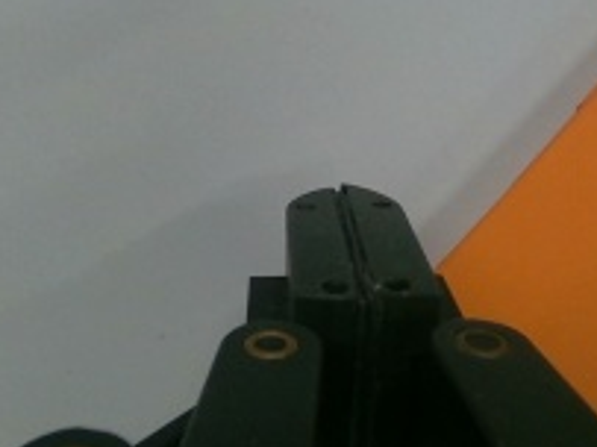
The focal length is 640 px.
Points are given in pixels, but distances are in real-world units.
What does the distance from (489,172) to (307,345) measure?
2.85 inches

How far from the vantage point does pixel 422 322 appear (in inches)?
3.01

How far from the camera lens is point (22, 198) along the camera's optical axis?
122 mm

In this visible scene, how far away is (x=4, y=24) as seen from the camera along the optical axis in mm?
136

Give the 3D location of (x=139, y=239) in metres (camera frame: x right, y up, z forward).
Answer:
(-0.030, -0.003, 0.120)

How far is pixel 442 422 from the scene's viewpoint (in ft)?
0.234

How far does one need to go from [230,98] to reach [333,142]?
23mm

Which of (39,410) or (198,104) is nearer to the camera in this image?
(39,410)

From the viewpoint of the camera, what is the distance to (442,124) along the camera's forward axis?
131mm

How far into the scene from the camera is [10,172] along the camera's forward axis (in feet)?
0.407

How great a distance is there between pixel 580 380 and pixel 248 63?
0.284 feet

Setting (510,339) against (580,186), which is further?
(580,186)

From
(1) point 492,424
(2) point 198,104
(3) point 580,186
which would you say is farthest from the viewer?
(2) point 198,104

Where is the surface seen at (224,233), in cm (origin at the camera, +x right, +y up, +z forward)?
(-1.4, -0.2, 12.1)

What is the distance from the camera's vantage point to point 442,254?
0.103 metres

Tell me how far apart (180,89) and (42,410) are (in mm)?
68

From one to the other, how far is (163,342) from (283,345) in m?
0.049

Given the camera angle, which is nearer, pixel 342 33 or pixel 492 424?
pixel 492 424

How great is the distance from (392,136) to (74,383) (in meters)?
0.077

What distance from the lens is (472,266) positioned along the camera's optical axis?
0.334 ft

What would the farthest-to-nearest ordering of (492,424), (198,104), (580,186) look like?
(198,104), (580,186), (492,424)

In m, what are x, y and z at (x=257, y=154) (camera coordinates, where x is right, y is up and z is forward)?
(-0.008, 0.014, 0.127)

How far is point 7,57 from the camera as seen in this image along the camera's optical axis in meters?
0.133
